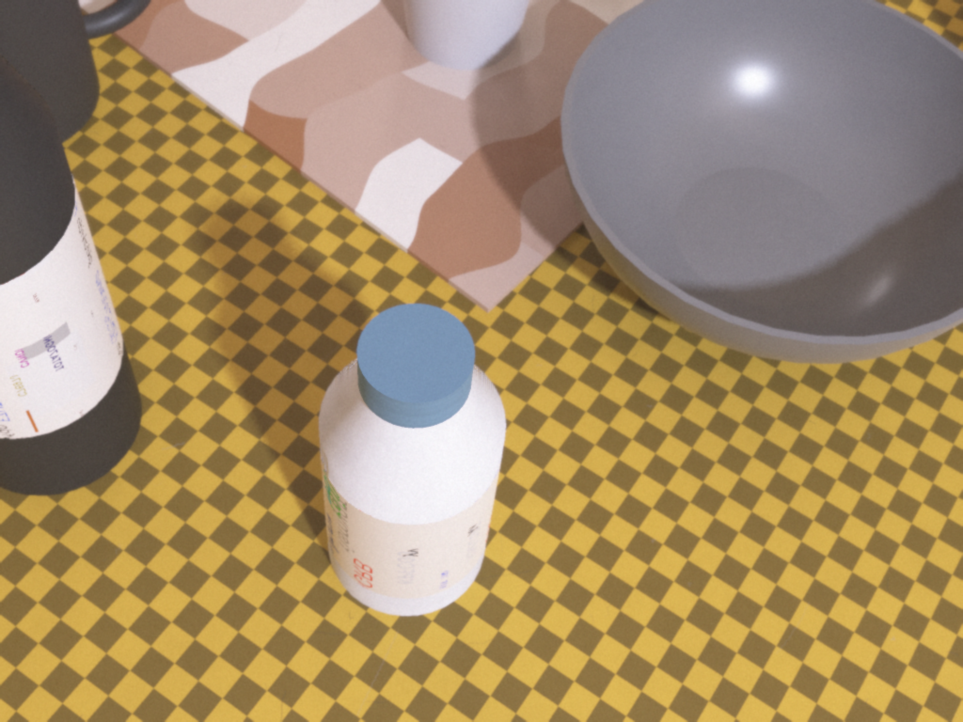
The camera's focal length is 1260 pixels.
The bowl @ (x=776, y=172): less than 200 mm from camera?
no

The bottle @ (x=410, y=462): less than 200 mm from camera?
no

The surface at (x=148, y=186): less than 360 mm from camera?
no

